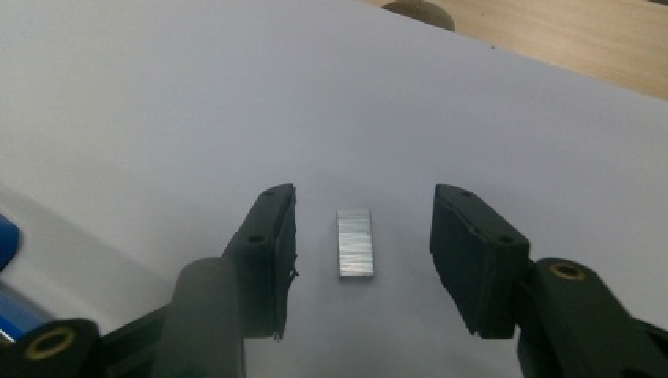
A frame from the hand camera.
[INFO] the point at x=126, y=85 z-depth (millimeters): 163
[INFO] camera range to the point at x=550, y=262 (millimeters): 67
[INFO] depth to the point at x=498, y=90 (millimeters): 156
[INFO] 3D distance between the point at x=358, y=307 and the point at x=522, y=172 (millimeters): 85
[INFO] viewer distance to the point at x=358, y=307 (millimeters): 118
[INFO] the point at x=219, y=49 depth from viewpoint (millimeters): 171
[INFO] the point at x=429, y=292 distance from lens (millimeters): 120
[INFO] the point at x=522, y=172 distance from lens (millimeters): 138
